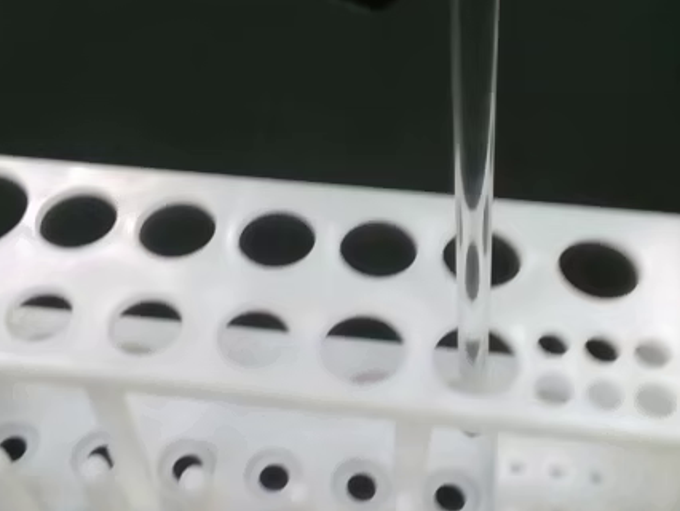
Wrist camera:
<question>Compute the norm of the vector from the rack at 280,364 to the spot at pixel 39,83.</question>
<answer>approximately 9.9 inches</answer>
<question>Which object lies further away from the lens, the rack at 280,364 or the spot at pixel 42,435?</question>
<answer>the spot at pixel 42,435</answer>
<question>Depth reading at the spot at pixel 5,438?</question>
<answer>approximately 13.0 inches</answer>
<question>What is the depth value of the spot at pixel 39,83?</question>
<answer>approximately 17.3 inches</answer>
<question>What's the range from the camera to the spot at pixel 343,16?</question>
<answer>approximately 18.3 inches</answer>
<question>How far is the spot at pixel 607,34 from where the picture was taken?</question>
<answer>approximately 17.9 inches</answer>
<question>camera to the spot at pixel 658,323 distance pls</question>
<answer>approximately 9.9 inches</answer>
